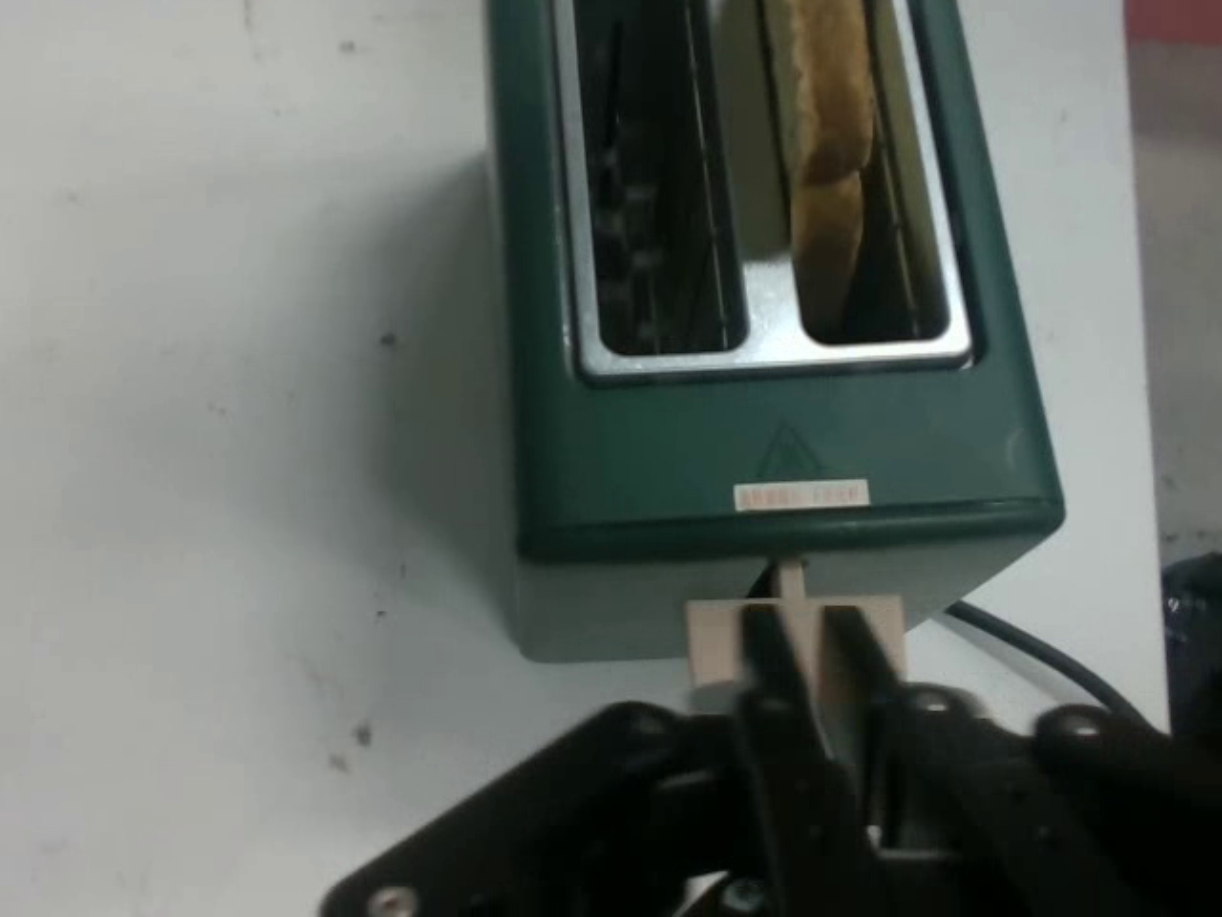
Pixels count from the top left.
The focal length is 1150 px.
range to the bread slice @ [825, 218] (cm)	28.3
